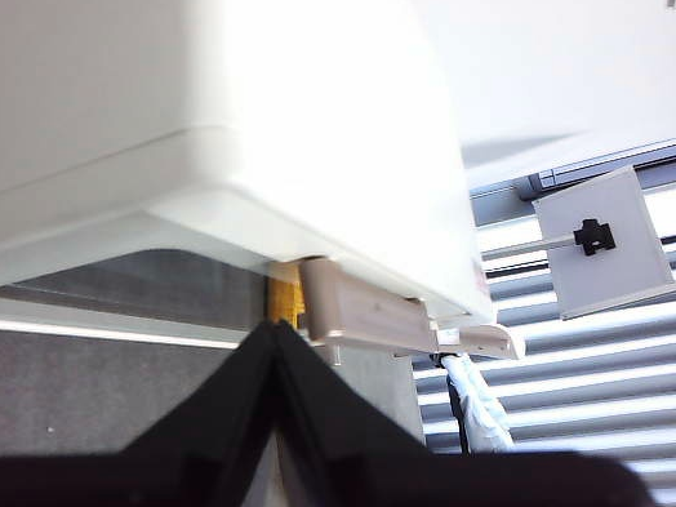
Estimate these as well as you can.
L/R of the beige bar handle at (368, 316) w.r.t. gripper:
right
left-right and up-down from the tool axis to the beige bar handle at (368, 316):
34 millimetres right and 38 millimetres down
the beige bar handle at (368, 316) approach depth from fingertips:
86 millimetres
